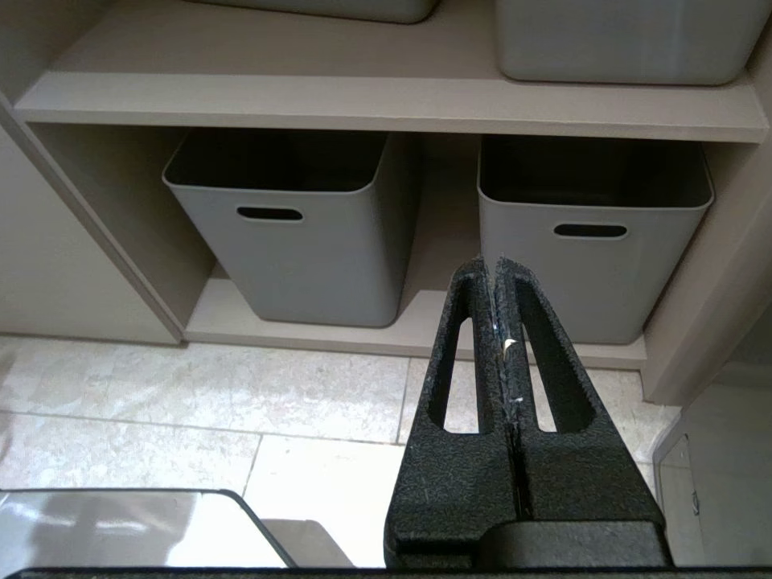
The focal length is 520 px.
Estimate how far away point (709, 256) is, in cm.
55.8
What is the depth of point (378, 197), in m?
0.605
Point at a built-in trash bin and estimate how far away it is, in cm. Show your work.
Location: (609, 214)
Edge pixels: (480, 236), (686, 243)
Apparent size = √((686 − 480)² + (243 − 236)²) = 206 px
Real size ≈ 23.0 cm
Depth = focal length × real size ÷ apparent size = 520 × 23.0 ÷ 206 = 58.1 cm
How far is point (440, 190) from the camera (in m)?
0.986
